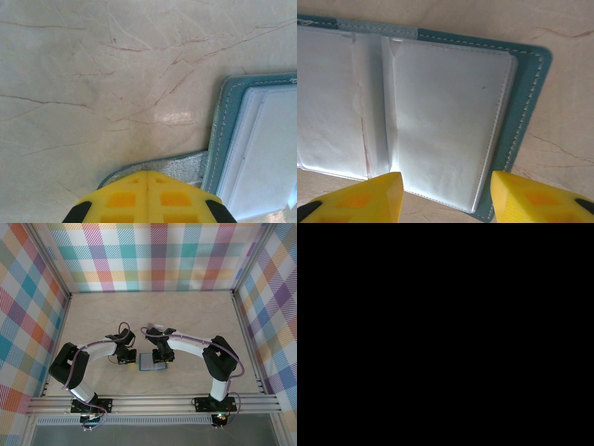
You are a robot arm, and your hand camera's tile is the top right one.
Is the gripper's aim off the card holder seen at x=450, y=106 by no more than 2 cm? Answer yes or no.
No
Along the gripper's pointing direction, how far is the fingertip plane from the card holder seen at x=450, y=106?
That'd be 23 mm.
